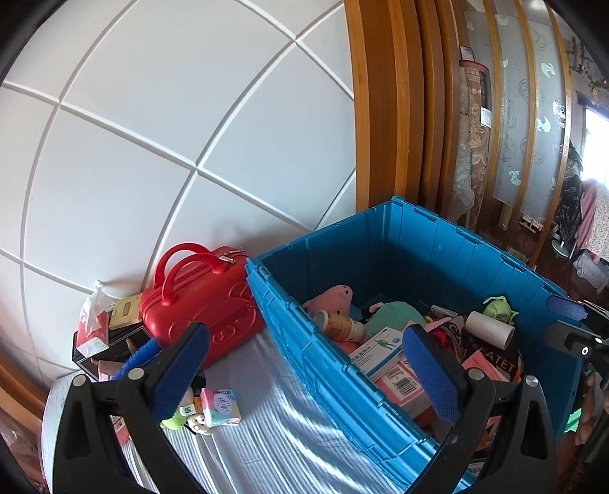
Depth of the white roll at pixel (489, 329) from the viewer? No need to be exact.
roughly 12 inches

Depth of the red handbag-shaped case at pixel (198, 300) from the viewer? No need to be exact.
roughly 17 inches

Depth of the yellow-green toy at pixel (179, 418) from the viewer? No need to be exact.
roughly 15 inches

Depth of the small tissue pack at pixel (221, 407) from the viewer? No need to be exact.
roughly 16 inches

